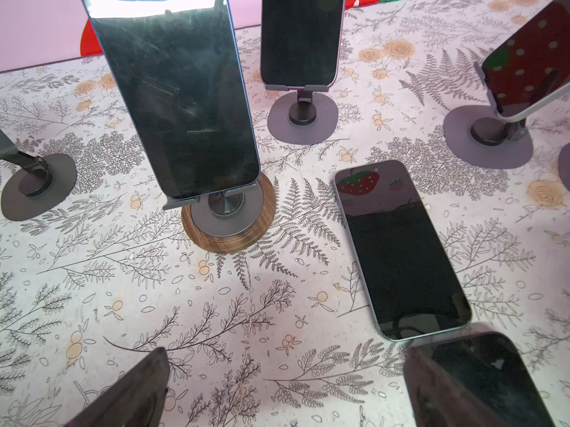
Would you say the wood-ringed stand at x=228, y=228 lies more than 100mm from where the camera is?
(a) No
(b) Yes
b
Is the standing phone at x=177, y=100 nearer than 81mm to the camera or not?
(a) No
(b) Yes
a
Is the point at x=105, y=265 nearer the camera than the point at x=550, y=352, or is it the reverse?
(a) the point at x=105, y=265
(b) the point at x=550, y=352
b
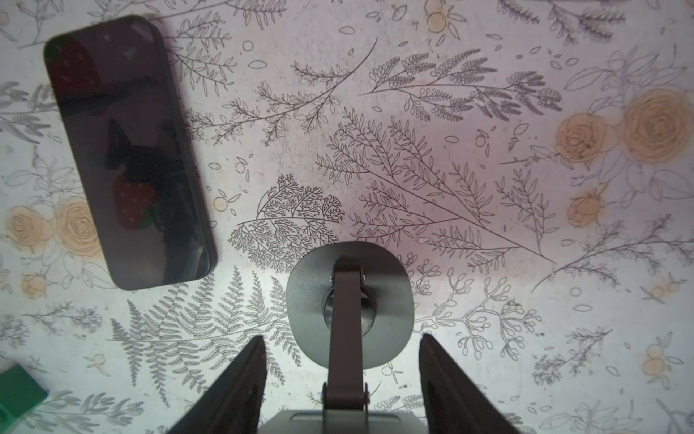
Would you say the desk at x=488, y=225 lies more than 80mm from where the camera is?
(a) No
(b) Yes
b
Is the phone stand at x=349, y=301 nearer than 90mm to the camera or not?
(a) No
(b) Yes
a
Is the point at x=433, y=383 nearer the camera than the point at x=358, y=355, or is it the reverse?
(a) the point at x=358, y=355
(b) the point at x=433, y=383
b
